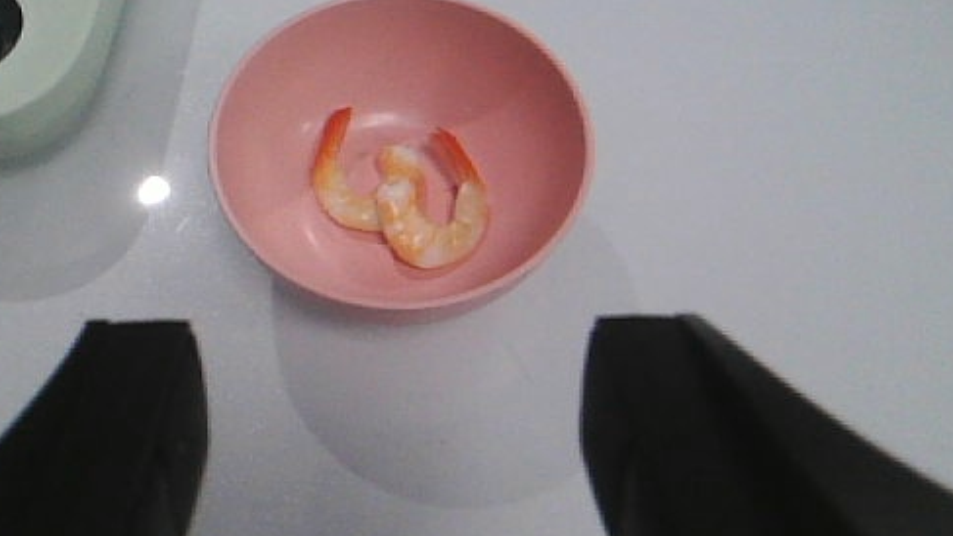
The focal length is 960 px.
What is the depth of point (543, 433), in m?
0.34
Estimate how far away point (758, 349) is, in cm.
35.5
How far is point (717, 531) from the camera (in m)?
0.08
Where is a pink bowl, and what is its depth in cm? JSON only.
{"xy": [419, 63], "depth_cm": 39.1}
